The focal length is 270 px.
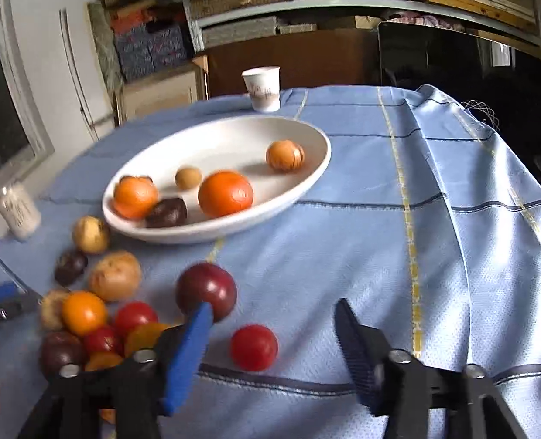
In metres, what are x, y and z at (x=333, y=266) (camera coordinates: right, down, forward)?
(0.045, 0.034, 0.190)

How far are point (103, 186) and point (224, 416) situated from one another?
1.302 ft

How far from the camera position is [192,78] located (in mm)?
1232

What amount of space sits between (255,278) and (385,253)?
0.099 m

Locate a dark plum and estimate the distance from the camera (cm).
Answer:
(207, 290), 15.2 cm

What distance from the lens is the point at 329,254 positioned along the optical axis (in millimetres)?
199

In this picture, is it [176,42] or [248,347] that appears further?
[176,42]

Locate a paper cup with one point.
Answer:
(263, 88)

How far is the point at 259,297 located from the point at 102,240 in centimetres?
17.2

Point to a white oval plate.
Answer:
(227,140)

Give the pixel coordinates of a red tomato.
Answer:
[254, 346]

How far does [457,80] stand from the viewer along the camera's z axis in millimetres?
871

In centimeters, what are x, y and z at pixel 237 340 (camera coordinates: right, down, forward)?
(-1.8, 6.4, 13.2)

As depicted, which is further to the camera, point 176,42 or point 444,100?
point 176,42

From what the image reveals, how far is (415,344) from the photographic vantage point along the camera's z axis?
0.404 feet

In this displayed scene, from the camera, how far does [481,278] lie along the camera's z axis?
0.147 meters

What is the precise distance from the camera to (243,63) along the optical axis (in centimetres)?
118.7

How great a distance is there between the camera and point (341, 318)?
10.3 centimetres

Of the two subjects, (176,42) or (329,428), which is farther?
(176,42)

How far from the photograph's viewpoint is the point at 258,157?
33.1 cm

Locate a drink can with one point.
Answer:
(18, 210)

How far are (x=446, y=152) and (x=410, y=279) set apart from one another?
0.224 m
